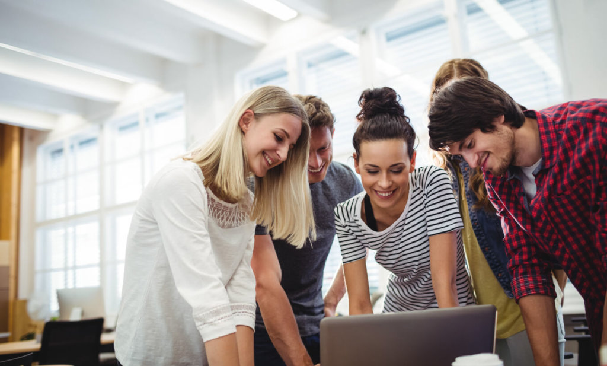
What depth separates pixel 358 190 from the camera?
233cm

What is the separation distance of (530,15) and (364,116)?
353 centimetres

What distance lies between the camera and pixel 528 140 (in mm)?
1410

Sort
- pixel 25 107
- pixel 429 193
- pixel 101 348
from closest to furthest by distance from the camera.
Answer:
pixel 429 193
pixel 101 348
pixel 25 107

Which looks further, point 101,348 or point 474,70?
point 101,348

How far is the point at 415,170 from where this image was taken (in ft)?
5.43

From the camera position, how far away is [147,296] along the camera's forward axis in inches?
49.8

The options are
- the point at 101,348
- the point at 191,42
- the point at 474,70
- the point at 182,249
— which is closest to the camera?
the point at 182,249

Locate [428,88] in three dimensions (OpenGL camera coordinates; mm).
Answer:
(1208, 908, -4824)

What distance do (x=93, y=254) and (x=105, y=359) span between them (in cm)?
362

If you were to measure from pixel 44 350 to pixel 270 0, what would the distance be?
3.81 metres

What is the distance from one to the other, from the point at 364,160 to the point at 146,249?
28.1 inches

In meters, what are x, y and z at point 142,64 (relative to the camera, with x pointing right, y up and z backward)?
(-2.19, 1.61, -6.82)

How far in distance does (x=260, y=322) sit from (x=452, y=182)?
90cm

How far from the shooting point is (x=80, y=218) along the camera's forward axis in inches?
323

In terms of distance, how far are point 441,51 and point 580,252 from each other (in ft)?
12.9

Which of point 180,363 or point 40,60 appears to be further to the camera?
point 40,60

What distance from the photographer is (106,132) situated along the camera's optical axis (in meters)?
8.02

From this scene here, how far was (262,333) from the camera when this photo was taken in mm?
1898

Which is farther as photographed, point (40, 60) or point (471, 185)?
point (40, 60)

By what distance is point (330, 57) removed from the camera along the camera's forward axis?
231 inches

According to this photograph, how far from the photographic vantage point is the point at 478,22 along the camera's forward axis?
4750mm

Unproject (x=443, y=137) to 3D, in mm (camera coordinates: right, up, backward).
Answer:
(400, 131, -1436)
